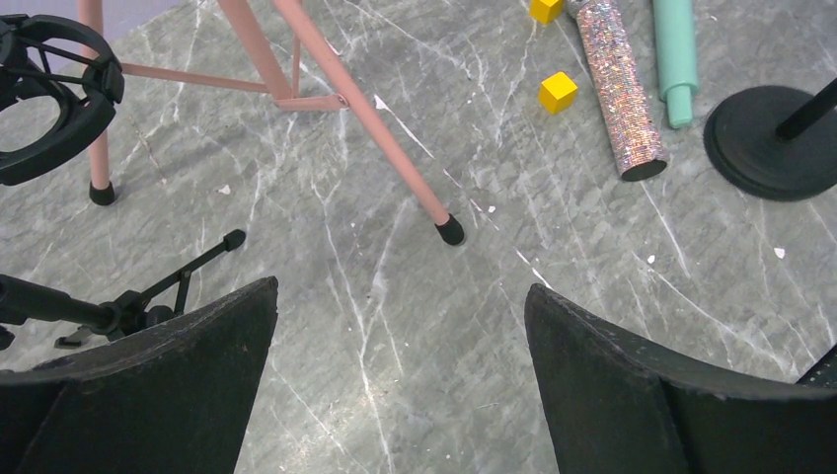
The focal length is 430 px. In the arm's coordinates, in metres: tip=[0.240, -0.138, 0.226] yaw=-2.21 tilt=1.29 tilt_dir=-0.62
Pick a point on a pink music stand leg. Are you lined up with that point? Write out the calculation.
Pink music stand leg: pixel (103, 195)
Where the gripper would land if lowered vertically: (428, 365)
Error right in the image ≈ -0.315 m
Error up in the image ≈ 0.156 m
Image right, in the arm's axes = (cos(yaw), sin(yaw)) = (cos(-2.21), sin(-2.21)) = (-0.597, -0.803)
Image up, in the arm's axes = (-sin(yaw), cos(yaw)) = (0.803, -0.597)
Move = error right × image right + error up × image up = -0.315 × (-0.597, -0.803) + 0.156 × (0.803, -0.597) = (0.313, 0.160) m
New position = tip + move = (0.240, -0.138) + (0.313, 0.160) = (0.553, 0.022) m
Length of the move = √(0.313² + 0.160²) = 0.352 m
Lined up (within 0.02 m)? 0.352 ≥ 0.02, so no
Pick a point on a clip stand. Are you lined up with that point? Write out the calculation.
Clip stand: pixel (771, 127)
Where the gripper would land if lowered vertically: (428, 365)
Error right in the image ≈ 0.311 m
Error up in the image ≈ 0.202 m
Image right, in the arm's axes = (cos(yaw), sin(yaw)) = (cos(-2.21), sin(-2.21)) = (-0.597, -0.803)
Image up, in the arm's axes = (-sin(yaw), cos(yaw)) = (0.803, -0.597)
Move = error right × image right + error up × image up = 0.311 × (-0.597, -0.803) + 0.202 × (0.803, -0.597) = (-0.023, -0.370) m
New position = tip + move = (0.240, -0.138) + (-0.023, -0.370) = (0.217, -0.508) m
Length of the move = √((-0.023)² + (-0.370)²) = 0.371 m
Lined up (within 0.02 m)? 0.371 ≥ 0.02, so no
